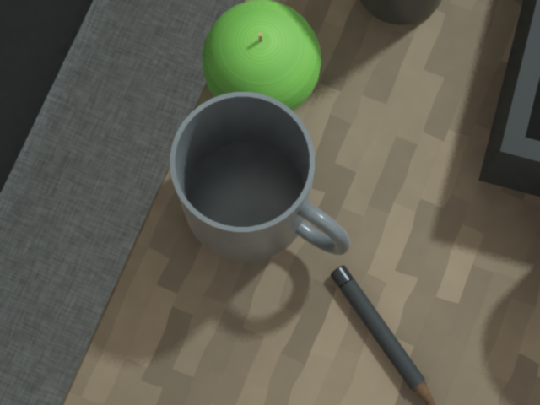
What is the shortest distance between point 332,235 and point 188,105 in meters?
0.925

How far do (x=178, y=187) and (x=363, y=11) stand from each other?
0.725ft

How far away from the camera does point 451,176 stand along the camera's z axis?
2.494 feet

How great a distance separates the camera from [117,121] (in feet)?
5.120

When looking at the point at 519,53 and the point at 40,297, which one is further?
the point at 40,297

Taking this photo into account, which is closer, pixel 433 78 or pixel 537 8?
pixel 537 8

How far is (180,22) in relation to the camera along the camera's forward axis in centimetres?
159.4

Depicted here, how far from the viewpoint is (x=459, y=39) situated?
0.782 metres

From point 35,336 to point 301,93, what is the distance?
879 mm

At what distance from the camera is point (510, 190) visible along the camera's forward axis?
0.758 meters

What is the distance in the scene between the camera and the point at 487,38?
783mm

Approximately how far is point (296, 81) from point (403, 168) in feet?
0.344

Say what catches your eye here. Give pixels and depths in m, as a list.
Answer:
- marker (381, 333): 0.724 m

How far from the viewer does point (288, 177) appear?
756 mm

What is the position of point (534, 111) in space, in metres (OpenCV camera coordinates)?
(0.184, -0.063, 0.767)

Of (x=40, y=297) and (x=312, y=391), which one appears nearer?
(x=312, y=391)

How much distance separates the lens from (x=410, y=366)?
28.33 inches

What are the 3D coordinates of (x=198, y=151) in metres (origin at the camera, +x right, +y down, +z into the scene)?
(-0.047, -0.034, 0.731)
